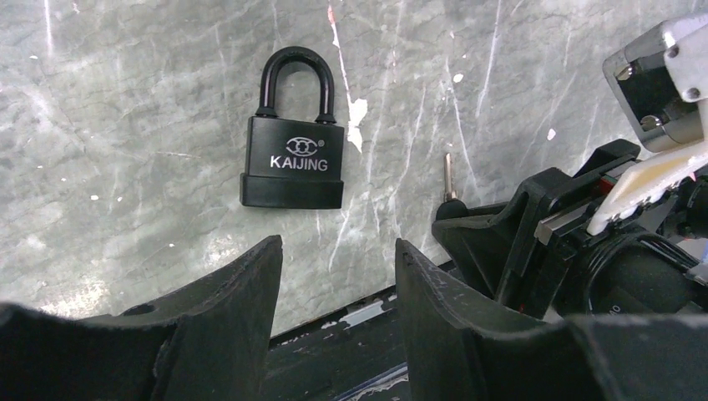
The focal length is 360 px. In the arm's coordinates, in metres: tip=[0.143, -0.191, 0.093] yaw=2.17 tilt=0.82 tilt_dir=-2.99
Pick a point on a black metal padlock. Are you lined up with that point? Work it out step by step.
Black metal padlock: pixel (290, 179)
Going straight down, the gripper lands at: (287, 210)
Gap right in the image ≈ -0.004 m
Gap up in the image ≈ 0.022 m
Image right, in the arm's axes = (cos(yaw), sin(yaw)) = (cos(2.17), sin(2.17)) = (-0.564, 0.826)
Image up, in the arm's axes = (-sin(yaw), cos(yaw)) = (-0.826, -0.564)
Move = gap right × image right + gap up × image up = -0.004 × (-0.564, 0.826) + 0.022 × (-0.826, -0.564) = (-0.016, -0.016) m
Target = tip + move = (0.143, -0.191) + (-0.016, -0.016) = (0.127, -0.207) m
Distance to move = √((-0.016)² + (-0.016)²) = 0.023 m
Lined up (within 0.02 m)? 0.023 ≥ 0.02, so no
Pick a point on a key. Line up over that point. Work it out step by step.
Key: pixel (453, 209)
Going straight down, the gripper lands at: (287, 210)
Gap right in the image ≈ 0.123 m
Gap up in the image ≈ -0.006 m
Image right, in the arm's axes = (cos(yaw), sin(yaw)) = (cos(2.17), sin(2.17)) = (-0.564, 0.826)
Image up, in the arm's axes = (-sin(yaw), cos(yaw)) = (-0.826, -0.564)
Move = gap right × image right + gap up × image up = 0.123 × (-0.564, 0.826) + (-0.006) × (-0.826, -0.564) = (-0.064, 0.105) m
Target = tip + move = (0.143, -0.191) + (-0.064, 0.105) = (0.079, -0.086) m
Distance to move = √((-0.064)² + 0.105²) = 0.123 m
Lined up to begin with (within 0.02 m)? 0.123 ≥ 0.02, so no
